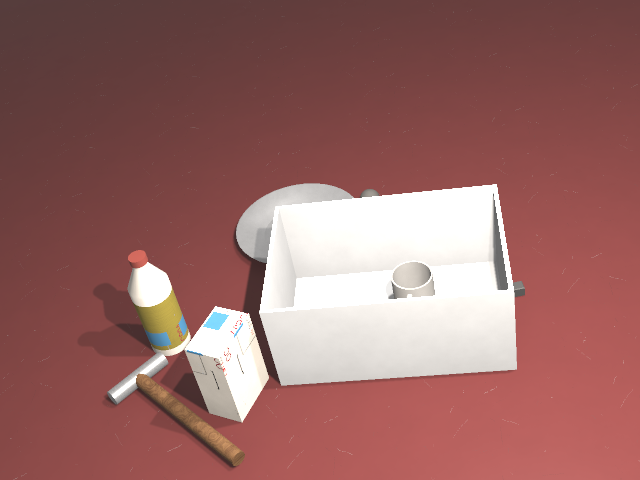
### Work out whether the point at (469,2) or the hammer near (174,407) is the more distant one.
Options: the point at (469,2) | the hammer near (174,407)
the point at (469,2)

### What is the depth value of the point at (464,371)?
Options: 1.38 metres | 0.85 metres
1.38 metres

### Let me know the depth of the box near (227,363).
Options: 0.27 metres | 1.31 metres | 2.87 metres | 0.60 metres
1.31 metres

### Does the point at (106,400) lie beyond 3 metres of the camera?
Options: No | Yes
No

### Depth estimate for the bottle near (157,306), please.
Options: 0.32 metres | 1.45 metres | 0.68 metres | 0.15 metres
1.45 metres

### So how far away from us is the point at (245,48) in this picture?
Options: 0.61 metres | 2.36 metres | 1.20 metres | 0.31 metres
2.36 metres

